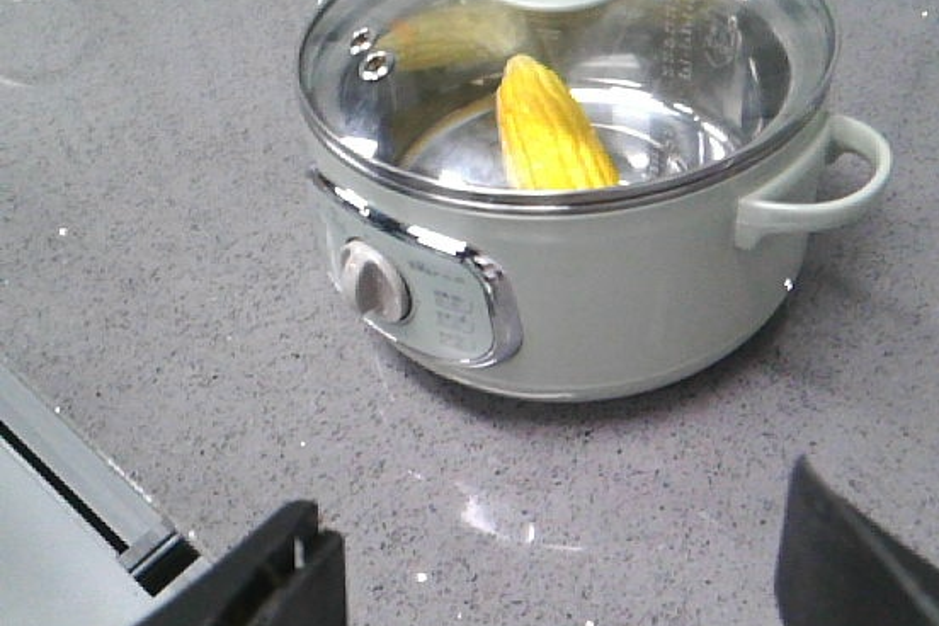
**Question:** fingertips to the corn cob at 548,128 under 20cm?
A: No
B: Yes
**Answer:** A

